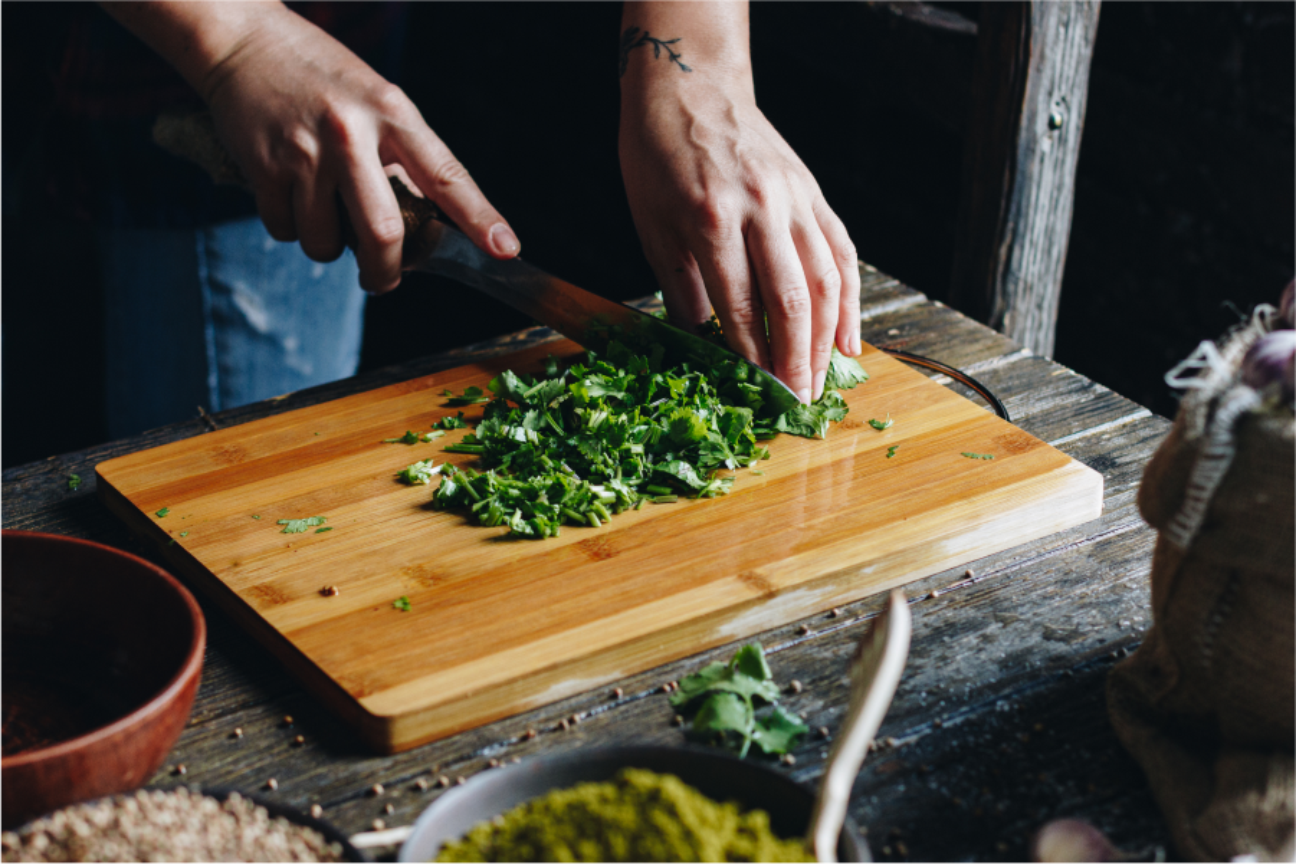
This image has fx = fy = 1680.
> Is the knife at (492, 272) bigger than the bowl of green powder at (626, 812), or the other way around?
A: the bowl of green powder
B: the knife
B
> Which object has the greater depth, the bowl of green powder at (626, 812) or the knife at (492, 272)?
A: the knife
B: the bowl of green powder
A
